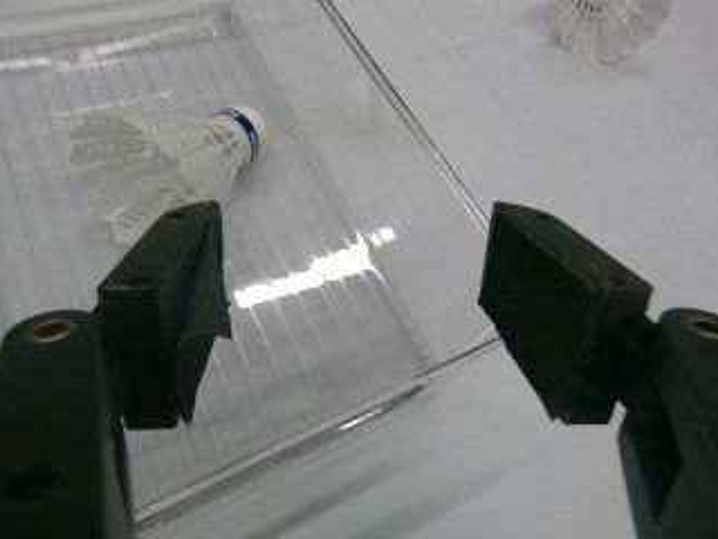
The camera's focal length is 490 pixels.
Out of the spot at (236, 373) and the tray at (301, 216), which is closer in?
The spot at (236, 373).
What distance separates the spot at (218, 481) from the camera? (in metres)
About 0.168 metres.
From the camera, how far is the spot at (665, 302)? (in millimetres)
About 249 millimetres.
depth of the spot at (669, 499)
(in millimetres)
About 62 millimetres.
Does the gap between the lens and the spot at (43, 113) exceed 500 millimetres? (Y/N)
N.
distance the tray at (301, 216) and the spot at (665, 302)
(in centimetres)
About 18.4 centimetres.
